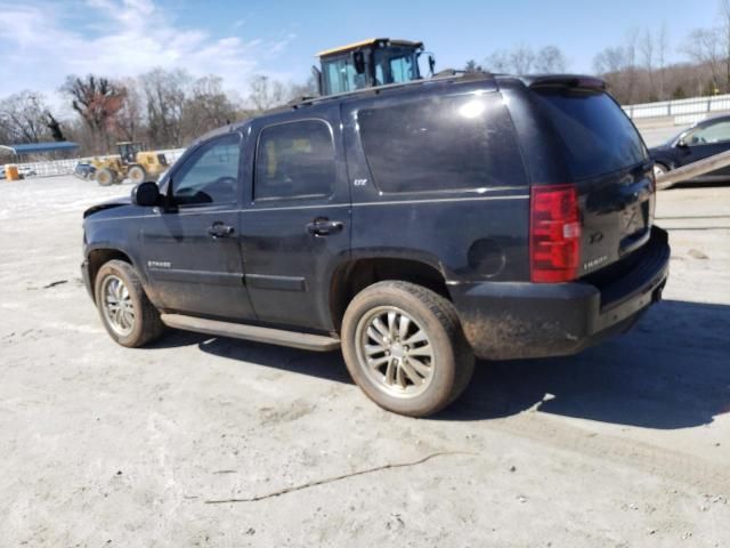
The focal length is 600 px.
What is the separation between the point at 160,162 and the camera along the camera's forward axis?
103ft

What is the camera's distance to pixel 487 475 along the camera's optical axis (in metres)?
3.00

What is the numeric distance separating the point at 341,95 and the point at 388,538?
2676mm

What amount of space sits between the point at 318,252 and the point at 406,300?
27.3 inches

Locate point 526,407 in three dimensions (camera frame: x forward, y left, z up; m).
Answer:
(3.69, -1.00, -0.82)

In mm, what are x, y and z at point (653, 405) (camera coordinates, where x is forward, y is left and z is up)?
(3529, -1702, -779)

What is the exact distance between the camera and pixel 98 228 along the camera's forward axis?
17.9 feet

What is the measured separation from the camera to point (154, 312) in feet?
17.5

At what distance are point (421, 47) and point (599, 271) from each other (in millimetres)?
15393

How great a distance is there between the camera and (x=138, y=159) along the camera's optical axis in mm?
31312

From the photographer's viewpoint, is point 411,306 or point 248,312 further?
point 248,312

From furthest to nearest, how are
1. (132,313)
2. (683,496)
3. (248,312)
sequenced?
(132,313)
(248,312)
(683,496)

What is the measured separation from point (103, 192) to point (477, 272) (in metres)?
27.4

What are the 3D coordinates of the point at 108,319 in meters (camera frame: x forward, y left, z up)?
(5.62, 2.41, -0.42)

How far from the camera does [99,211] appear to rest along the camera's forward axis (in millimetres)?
5609

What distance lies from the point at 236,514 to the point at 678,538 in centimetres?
194

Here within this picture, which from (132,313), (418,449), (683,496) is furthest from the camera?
(132,313)

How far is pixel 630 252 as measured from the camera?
358cm

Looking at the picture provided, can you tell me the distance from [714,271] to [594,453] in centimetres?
400

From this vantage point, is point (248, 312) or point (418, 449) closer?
point (418, 449)

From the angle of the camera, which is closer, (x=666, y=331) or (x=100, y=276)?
(x=666, y=331)

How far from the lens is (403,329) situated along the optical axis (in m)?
3.57

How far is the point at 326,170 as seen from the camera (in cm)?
380
